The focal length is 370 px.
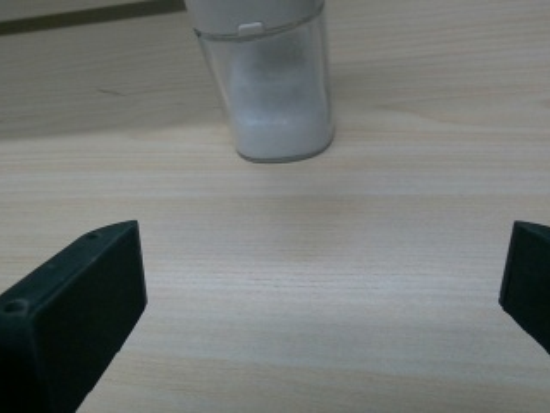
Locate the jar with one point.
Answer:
[272, 85]

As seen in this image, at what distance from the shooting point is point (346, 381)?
0.18 m

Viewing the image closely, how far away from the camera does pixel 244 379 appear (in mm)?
185

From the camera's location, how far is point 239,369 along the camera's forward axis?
0.621 feet

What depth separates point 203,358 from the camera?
195 mm

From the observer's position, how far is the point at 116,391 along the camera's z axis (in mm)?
192

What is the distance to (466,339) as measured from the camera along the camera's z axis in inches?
7.02
